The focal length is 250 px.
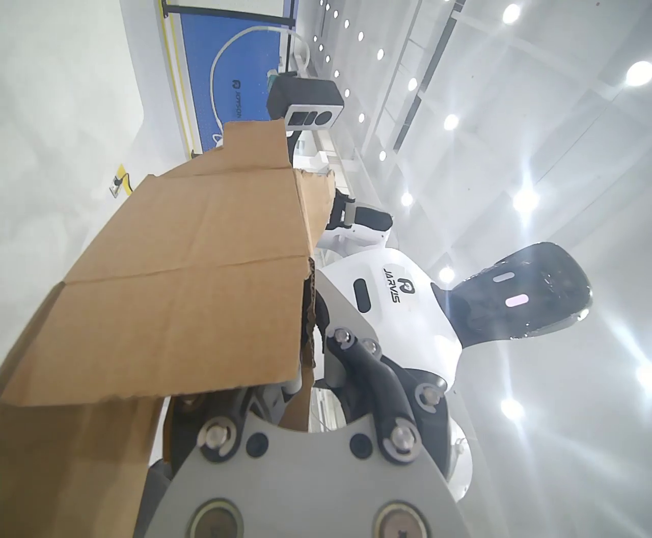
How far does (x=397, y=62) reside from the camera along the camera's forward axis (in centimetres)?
475.8

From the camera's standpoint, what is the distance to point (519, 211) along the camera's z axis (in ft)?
11.24

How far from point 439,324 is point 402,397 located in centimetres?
41.5

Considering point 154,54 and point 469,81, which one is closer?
point 154,54

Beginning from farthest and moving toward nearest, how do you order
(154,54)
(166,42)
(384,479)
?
(166,42) → (154,54) → (384,479)

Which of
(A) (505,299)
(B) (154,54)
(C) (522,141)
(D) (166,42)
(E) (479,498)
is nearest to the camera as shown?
(A) (505,299)

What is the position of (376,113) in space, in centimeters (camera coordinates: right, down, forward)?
(149.6, -367.5, 547.9)

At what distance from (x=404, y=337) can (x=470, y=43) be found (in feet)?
18.58

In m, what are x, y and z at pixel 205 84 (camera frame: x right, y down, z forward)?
(-1.131, -2.004, 2.479)

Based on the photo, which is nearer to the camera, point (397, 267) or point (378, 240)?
point (397, 267)

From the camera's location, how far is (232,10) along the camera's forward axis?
1.99 metres

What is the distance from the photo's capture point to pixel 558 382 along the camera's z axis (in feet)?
9.33

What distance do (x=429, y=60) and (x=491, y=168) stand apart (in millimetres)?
2426

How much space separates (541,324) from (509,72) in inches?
191.37

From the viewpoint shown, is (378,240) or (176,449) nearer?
(176,449)

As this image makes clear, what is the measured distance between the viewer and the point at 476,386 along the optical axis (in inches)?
150.97

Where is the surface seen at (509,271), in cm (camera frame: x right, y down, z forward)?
(38.2, -0.4, 45.7)

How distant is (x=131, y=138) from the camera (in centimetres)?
49.6

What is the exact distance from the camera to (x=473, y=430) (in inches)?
150.97

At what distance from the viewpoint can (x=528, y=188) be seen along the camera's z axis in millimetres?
3289

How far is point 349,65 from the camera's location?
5991 millimetres

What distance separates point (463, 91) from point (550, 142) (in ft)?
5.75

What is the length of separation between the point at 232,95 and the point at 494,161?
3.88 meters
